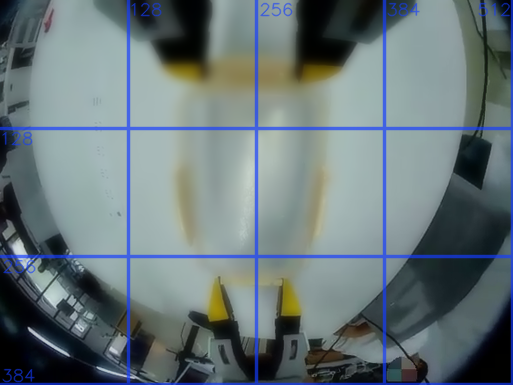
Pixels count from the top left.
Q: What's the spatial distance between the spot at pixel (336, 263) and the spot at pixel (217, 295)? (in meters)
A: 0.210 metres
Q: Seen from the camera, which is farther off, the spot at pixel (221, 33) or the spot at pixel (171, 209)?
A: the spot at pixel (171, 209)
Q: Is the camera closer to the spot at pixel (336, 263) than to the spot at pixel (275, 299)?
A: yes
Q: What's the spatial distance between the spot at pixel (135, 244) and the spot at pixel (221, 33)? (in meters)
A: 0.404 metres
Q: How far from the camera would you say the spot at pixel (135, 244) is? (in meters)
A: 0.324 metres
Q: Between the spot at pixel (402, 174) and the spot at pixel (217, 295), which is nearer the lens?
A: the spot at pixel (217, 295)
